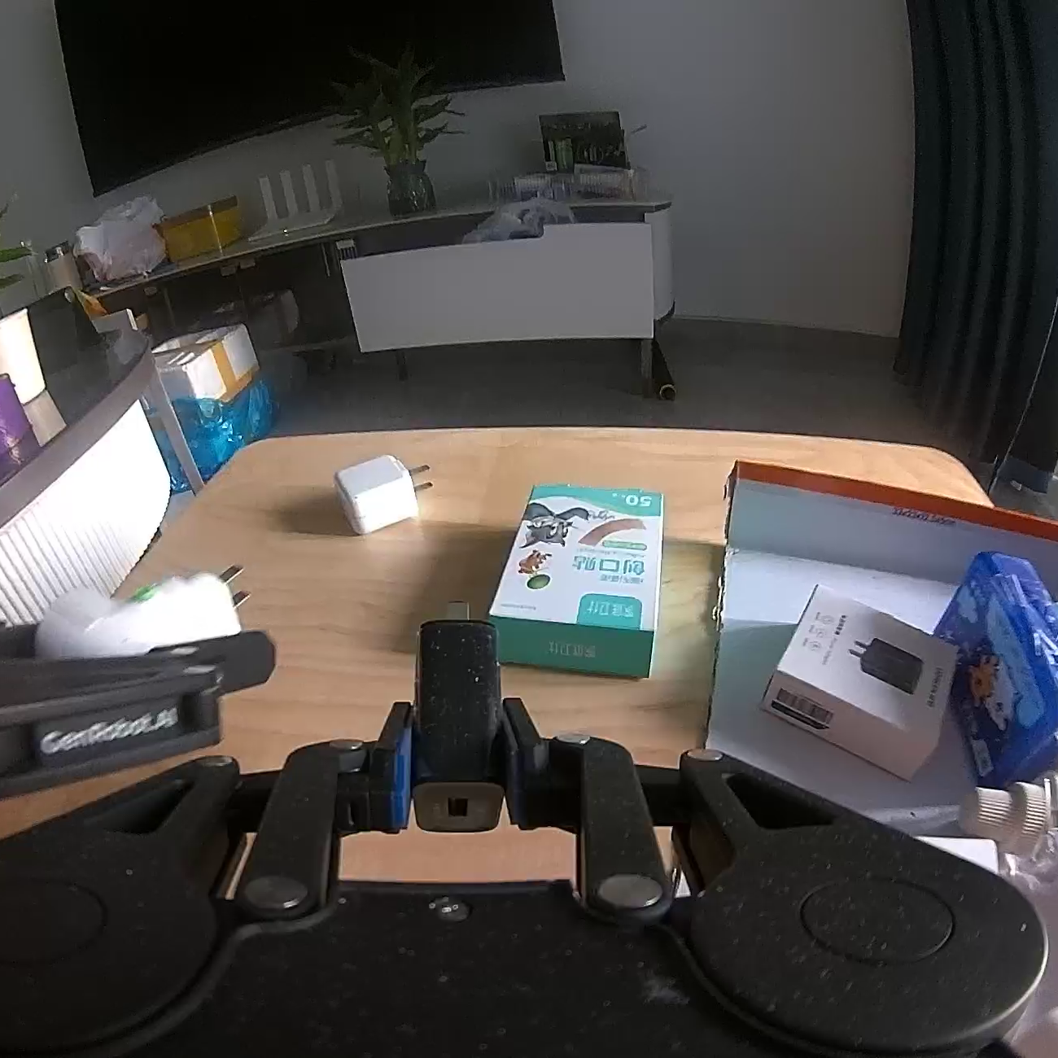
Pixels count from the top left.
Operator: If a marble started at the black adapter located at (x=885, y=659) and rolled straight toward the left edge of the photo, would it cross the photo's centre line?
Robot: yes
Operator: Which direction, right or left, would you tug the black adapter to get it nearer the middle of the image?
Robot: left
